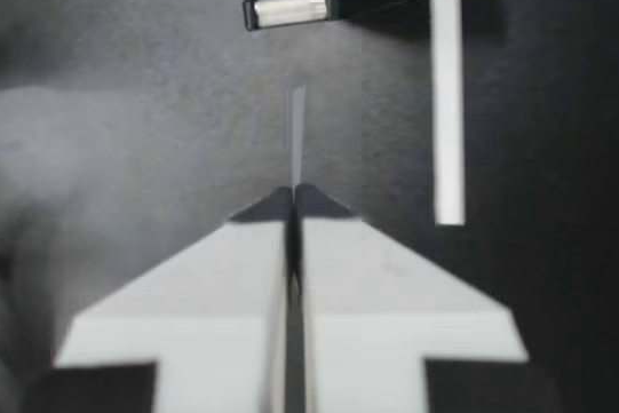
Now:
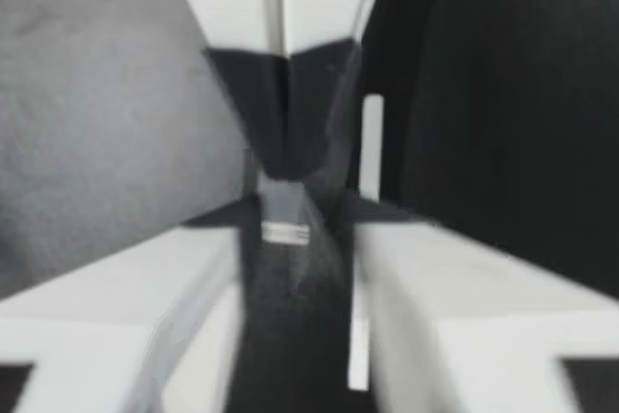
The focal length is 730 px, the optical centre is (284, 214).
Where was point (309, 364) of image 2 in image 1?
[392, 209]
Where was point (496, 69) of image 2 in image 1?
out of view
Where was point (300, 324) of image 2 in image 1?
[376, 159]
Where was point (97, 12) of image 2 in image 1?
out of view
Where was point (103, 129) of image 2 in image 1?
out of view
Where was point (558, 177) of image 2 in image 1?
out of view
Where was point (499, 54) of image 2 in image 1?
out of view
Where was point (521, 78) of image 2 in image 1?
out of view
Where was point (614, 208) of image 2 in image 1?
out of view
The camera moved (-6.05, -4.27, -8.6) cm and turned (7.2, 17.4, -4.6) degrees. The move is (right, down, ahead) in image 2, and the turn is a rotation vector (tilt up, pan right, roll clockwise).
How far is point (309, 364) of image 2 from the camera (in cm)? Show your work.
Match in image 1: (392, 209)
Lens distortion: small
With the camera's turn undone = (392, 209) rotated by (-7.2, -17.4, 4.6) degrees = (165, 302)
Shift in x = 165 - 309 = -144 px
Pixels from centre = 165 - 284 = -119 px
Depth = (focal length * move right - pixels from centre * move ahead) / shift = (730 * (-6.05) - (-119) * (-8.6)) / (-144) = (-4416.5 - 1023.4) / (-144) = -5439.9 / (-144) = 37.8 cm
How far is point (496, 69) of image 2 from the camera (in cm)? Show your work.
Match in image 1: out of view, so can't triangulate
Depth by eye: about 35.1 cm
